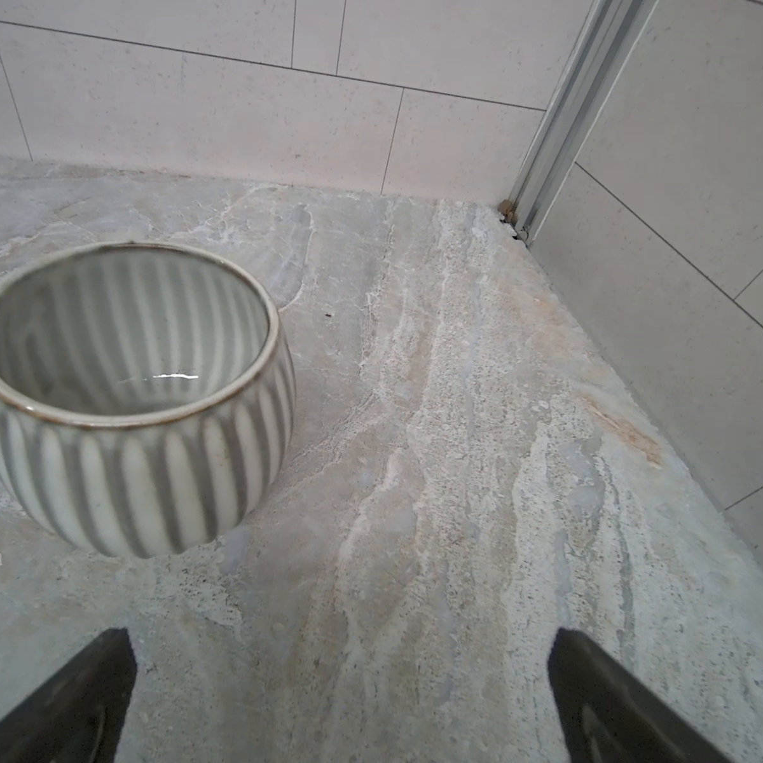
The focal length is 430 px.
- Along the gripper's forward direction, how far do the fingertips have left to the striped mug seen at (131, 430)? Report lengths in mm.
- About 33 mm.
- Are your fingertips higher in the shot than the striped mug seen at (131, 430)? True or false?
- False.
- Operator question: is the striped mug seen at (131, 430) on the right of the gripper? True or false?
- False.
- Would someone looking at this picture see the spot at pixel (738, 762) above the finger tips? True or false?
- False.
